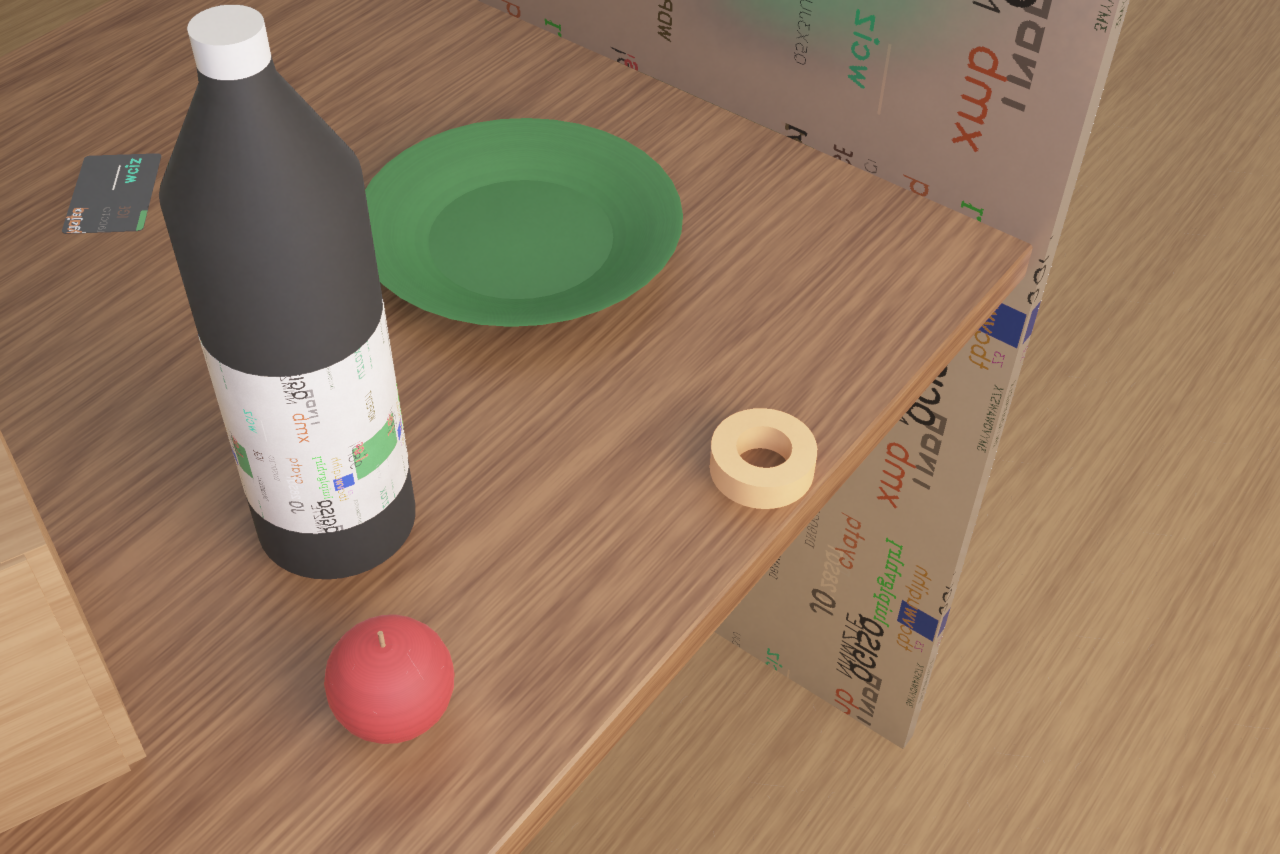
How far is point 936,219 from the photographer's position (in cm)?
98.6

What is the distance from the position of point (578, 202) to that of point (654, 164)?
59 mm

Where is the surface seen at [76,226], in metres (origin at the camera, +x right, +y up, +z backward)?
(-0.381, 0.136, -0.968)

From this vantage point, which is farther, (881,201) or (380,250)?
(881,201)

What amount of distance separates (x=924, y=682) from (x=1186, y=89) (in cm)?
131.2

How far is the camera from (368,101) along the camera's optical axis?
1.072 meters

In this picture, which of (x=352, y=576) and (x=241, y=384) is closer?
(x=241, y=384)

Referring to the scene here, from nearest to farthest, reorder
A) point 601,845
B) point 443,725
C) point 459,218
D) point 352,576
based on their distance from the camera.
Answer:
point 443,725, point 352,576, point 459,218, point 601,845

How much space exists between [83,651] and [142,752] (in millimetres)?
90

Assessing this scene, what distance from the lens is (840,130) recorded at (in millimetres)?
1014

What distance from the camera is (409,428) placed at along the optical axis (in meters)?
0.847

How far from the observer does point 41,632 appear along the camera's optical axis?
0.600m

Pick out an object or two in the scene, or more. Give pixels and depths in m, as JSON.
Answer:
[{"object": "plate", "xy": [521, 221], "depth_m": 0.972}, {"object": "bottle", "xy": [288, 307], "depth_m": 0.628}]

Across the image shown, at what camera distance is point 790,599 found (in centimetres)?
141.0

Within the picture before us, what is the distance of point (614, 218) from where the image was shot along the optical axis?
97.4 cm

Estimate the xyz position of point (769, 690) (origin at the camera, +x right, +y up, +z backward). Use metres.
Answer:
(0.135, -0.275, -1.491)

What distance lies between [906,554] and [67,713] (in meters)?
0.785

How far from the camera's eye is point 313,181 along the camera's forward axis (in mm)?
605
